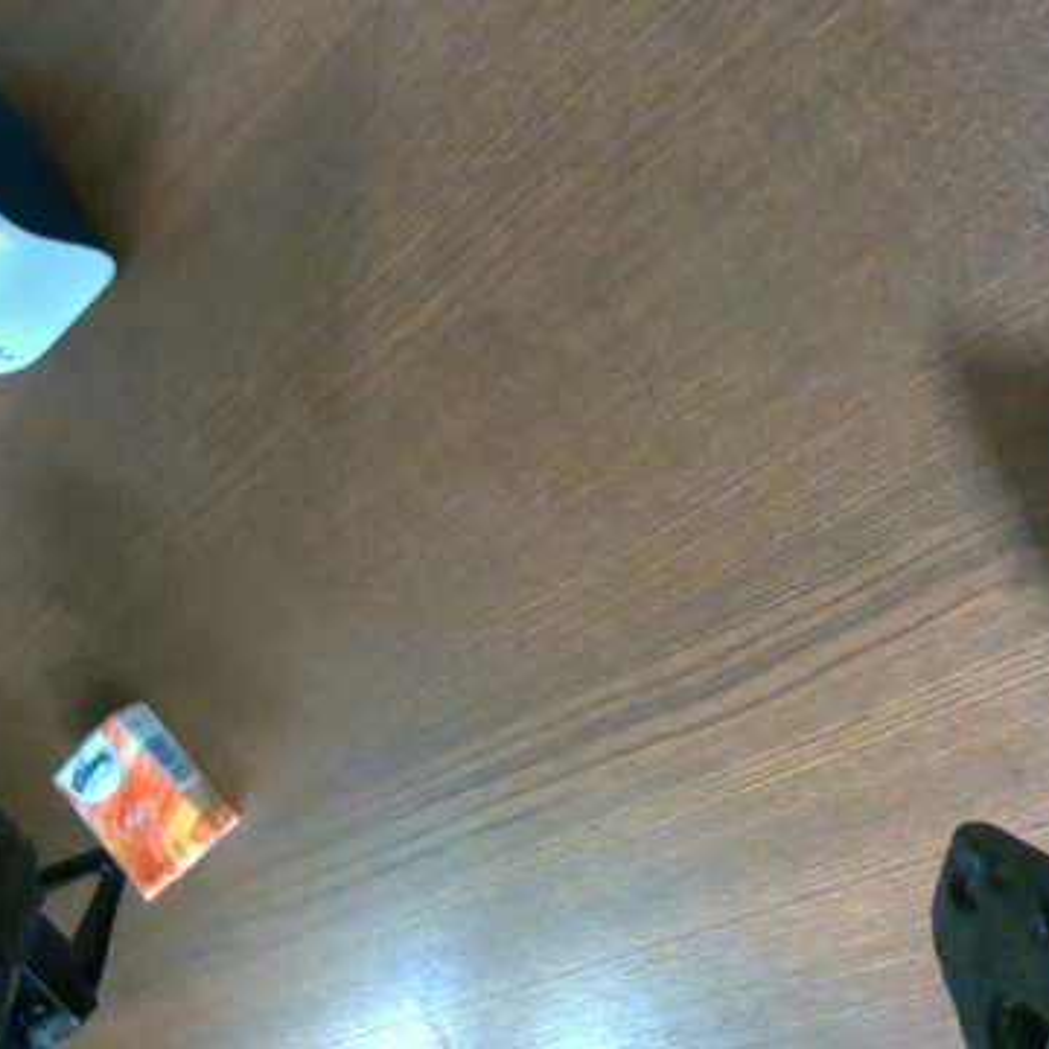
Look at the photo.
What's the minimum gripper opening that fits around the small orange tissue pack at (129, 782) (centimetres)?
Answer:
7.6 cm
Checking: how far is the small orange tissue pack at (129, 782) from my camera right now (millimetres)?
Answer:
438 mm
